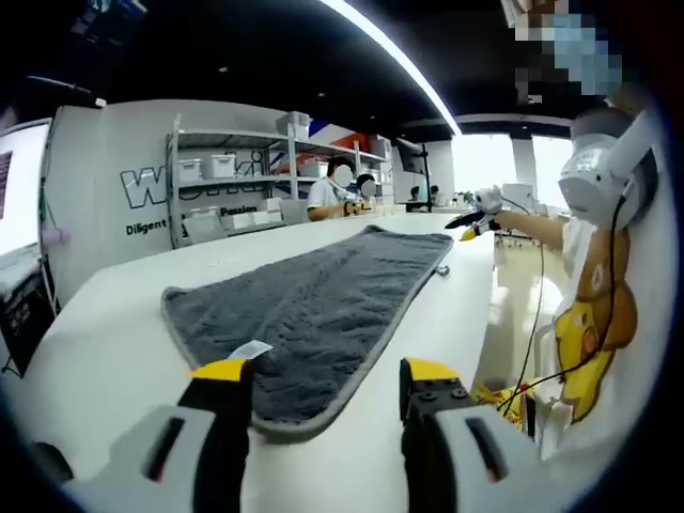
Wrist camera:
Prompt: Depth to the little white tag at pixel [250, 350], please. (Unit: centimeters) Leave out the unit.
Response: 15.3

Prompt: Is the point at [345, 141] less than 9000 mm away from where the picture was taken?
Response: yes

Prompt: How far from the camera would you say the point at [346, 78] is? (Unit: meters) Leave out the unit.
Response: 2.775

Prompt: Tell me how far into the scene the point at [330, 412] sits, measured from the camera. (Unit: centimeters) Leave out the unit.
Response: 11.9

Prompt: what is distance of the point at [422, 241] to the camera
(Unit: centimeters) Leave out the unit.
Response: 63.6

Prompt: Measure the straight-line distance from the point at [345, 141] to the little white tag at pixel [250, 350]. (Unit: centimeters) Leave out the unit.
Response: 493.5

